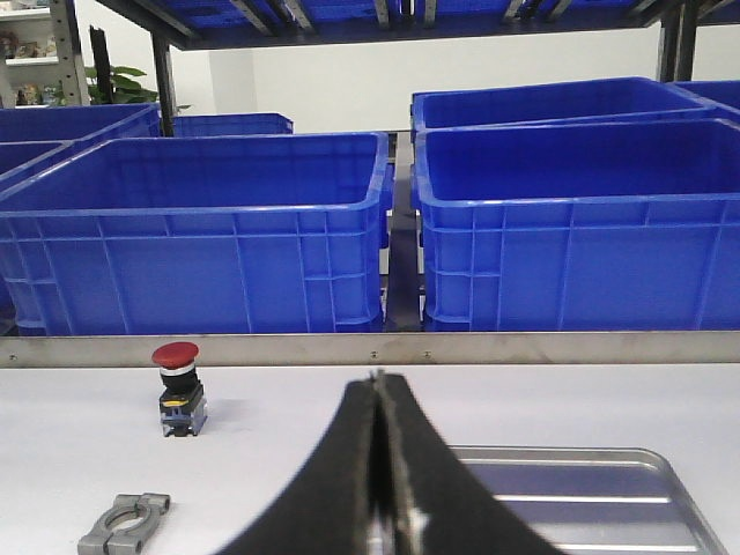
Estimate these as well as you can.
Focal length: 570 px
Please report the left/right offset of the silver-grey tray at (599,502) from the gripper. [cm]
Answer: 15.6 cm to the right to line up with the silver-grey tray at (599,502).
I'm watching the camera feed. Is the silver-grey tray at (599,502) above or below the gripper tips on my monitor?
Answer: The silver-grey tray at (599,502) appears below the gripper tips in the picture.
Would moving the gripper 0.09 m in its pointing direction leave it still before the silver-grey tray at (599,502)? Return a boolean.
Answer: true
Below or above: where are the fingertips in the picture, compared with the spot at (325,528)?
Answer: The fingertips appear above the spot at (325,528) in the picture.
